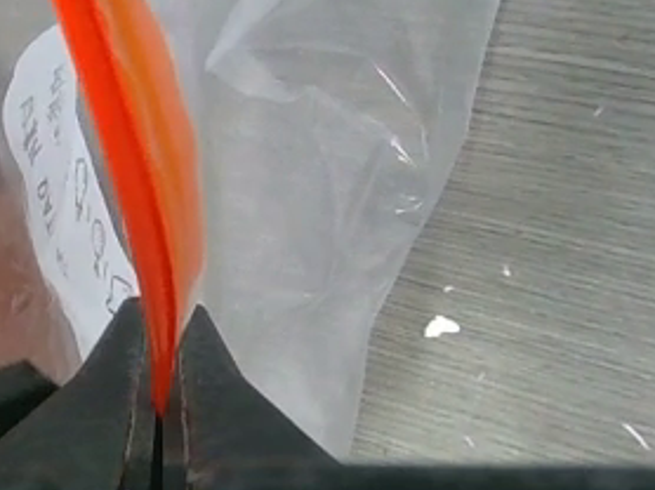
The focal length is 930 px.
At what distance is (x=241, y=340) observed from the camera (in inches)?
12.88

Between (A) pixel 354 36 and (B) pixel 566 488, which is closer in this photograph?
(B) pixel 566 488

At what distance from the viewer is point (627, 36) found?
0.291 meters

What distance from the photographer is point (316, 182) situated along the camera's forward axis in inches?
12.46

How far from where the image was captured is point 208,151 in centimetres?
32.4

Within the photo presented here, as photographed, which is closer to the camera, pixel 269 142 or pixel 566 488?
pixel 566 488

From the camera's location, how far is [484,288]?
307mm

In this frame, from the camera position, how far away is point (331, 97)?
1.026 feet

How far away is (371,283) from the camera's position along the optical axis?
12.40 inches

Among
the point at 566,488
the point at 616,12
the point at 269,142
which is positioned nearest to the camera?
the point at 566,488

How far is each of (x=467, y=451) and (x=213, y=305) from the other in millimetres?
98

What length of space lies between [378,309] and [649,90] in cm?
10.6

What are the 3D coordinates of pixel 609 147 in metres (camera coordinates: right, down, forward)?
(0.083, -0.030, 0.295)

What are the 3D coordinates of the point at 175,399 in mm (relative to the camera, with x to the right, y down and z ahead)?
(-17, 17, 101)

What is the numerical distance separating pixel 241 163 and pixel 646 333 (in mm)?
138

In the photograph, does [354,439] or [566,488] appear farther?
[354,439]

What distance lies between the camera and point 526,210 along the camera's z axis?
0.302 meters

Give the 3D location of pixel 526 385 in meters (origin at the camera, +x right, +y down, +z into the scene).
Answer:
(0.061, 0.044, 0.306)

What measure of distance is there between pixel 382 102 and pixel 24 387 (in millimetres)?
216

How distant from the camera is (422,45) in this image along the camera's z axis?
30.5cm

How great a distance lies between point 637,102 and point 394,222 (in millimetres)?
81

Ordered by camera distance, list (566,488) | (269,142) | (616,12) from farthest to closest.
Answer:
1. (269,142)
2. (616,12)
3. (566,488)

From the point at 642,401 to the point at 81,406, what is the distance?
238 millimetres
